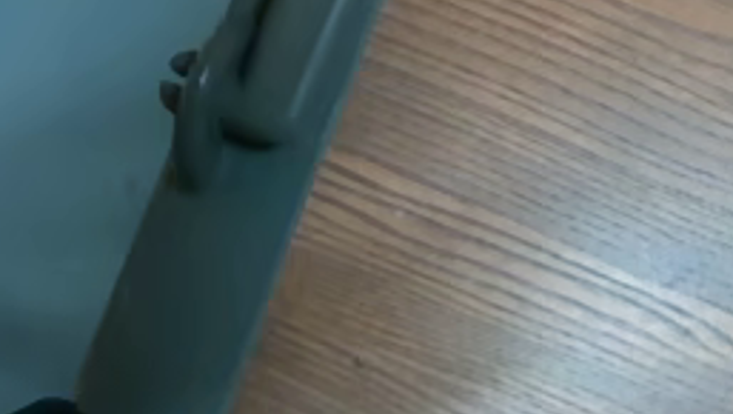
How far does the camera sit from the surface at (437,169)?
Its depth is about 38.2 centimetres.
What's the distance from my viewpoint to the surface at (206,29)?
About 39.1 centimetres.
Camera distance of the surface at (711,38)?
I'd say 37.7 centimetres.
Tell me the distance from the viewpoint to the surface at (369,149).
That's 38.5 centimetres.
camera to the surface at (685,9) distance pls
37.8 centimetres or so.
How far is the surface at (637,212) from me, looking through this camera?
Estimated at 37.5 centimetres.
Looking at this photo, what's the depth of the surface at (509,29)?
About 38.4 centimetres from the camera.
In the actual world, the surface at (509,29) is how far from the surface at (206,29)?
Approximately 12.3 centimetres.
